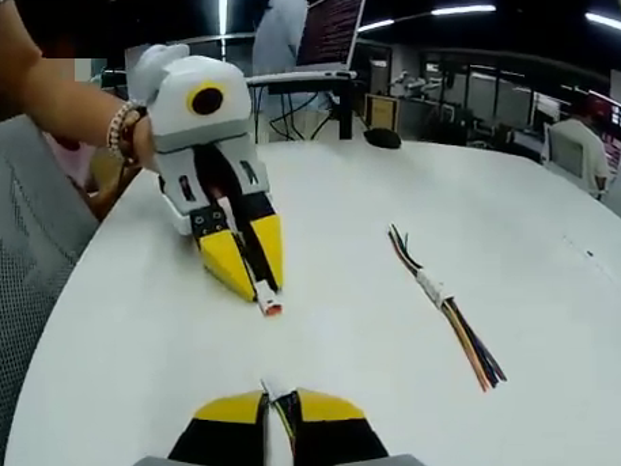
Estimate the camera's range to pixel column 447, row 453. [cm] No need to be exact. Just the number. 9
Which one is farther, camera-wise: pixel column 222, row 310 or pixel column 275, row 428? pixel column 222, row 310
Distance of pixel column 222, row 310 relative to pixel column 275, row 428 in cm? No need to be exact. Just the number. 8
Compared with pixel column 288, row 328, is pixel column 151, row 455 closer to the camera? Yes.
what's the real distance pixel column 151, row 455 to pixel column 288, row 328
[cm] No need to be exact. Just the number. 10
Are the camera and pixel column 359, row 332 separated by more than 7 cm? Yes.
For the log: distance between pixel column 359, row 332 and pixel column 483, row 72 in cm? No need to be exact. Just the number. 551
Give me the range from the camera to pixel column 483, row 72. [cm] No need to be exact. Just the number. 373
